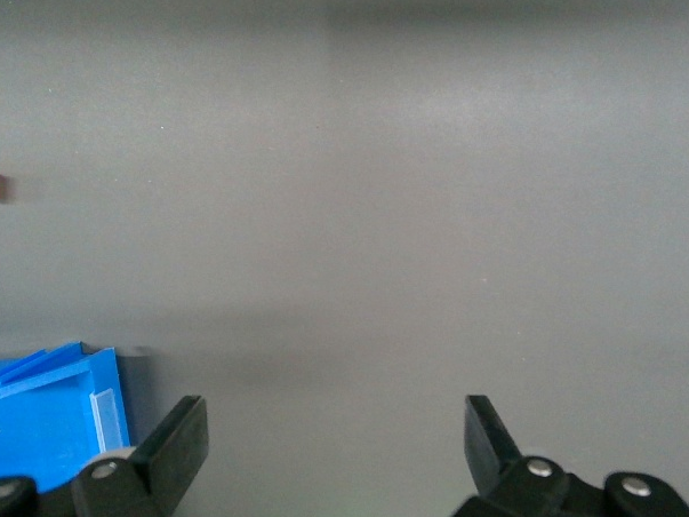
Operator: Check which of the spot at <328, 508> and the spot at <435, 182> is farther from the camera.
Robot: spot at <328, 508>
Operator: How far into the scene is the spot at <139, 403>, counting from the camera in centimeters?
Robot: 63.5
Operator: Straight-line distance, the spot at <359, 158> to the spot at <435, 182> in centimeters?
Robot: 10.1
